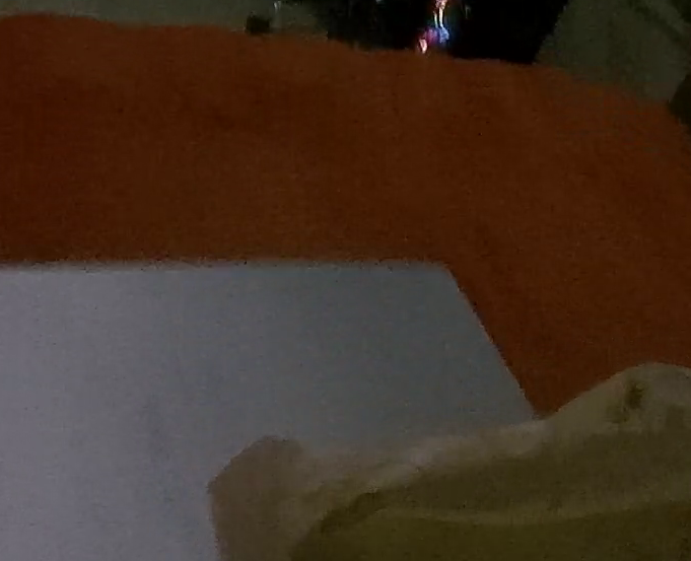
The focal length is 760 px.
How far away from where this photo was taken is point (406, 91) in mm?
785

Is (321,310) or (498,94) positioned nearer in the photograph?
(321,310)

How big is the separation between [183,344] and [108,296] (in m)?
0.05

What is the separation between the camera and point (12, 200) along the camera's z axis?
0.48 meters

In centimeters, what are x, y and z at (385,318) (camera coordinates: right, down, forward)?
(2.4, 2.3, 46.7)

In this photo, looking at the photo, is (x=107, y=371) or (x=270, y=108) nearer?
(x=107, y=371)

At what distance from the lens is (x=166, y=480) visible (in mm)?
334

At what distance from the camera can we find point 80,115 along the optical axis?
579 mm

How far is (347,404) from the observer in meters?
0.40

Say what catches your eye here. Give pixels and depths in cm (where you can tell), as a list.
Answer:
- white sheet [166, 410]: 36.4 cm
- crumpled pale bag [542, 511]

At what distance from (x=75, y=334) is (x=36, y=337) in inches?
0.85

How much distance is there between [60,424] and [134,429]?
37 mm

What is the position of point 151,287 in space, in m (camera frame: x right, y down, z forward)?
(-0.111, 0.003, 0.423)

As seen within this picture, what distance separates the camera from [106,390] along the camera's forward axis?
14.21 inches

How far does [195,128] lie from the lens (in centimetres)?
61.4

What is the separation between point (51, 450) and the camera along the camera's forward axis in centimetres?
32.6

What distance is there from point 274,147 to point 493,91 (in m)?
0.35
